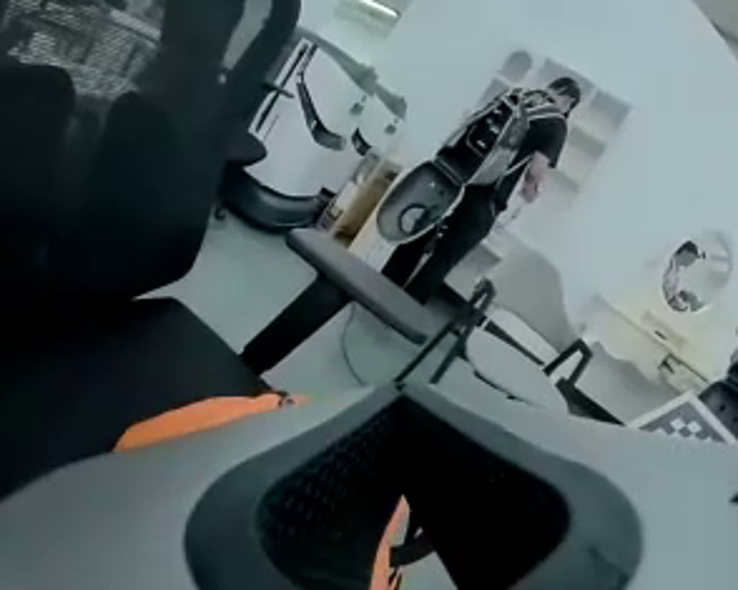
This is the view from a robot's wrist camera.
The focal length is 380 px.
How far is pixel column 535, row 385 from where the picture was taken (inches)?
Pixel column 535, row 385 sits about 48.2 in away.
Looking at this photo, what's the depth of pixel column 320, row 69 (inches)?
About 65.0 in from the camera.
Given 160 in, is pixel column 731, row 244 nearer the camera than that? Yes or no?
yes
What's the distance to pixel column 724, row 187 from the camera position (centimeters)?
I'd say 185.0 cm.
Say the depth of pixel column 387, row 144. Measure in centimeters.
Maybe 253.3 cm.
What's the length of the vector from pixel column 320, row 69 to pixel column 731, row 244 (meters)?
Roughly 2.826 m in a straight line.
